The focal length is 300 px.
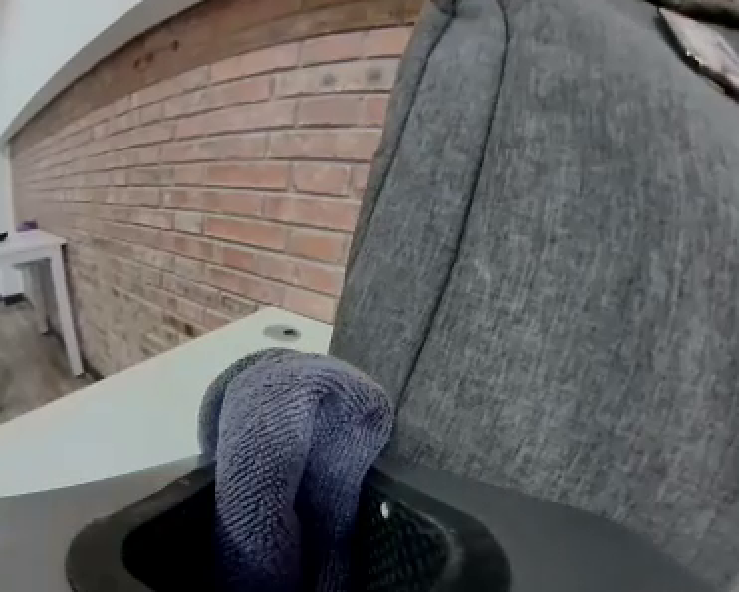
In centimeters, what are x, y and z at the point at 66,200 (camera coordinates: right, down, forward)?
(-130.5, -46.3, 86.9)

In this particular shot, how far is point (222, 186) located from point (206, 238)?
0.131m

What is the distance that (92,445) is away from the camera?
7.48 inches

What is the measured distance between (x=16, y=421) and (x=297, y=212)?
0.530m

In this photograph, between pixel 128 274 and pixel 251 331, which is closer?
pixel 251 331

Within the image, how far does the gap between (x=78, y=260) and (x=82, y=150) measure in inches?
19.47

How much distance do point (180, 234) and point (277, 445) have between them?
764 mm

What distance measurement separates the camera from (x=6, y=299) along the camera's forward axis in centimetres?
142.9

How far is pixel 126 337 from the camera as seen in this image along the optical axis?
0.875 m

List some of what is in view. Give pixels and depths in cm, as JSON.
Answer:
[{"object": "bunched blue-grey cloth", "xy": [285, 449], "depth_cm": 6.7}]

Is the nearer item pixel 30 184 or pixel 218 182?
pixel 218 182

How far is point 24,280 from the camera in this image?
147.5 cm

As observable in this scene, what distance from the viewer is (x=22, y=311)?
1430 millimetres

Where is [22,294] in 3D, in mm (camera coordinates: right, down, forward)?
(-3036, -57, 1548)

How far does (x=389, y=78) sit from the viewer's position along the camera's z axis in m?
0.431

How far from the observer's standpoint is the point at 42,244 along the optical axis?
84.7cm

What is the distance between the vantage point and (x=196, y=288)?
672 mm
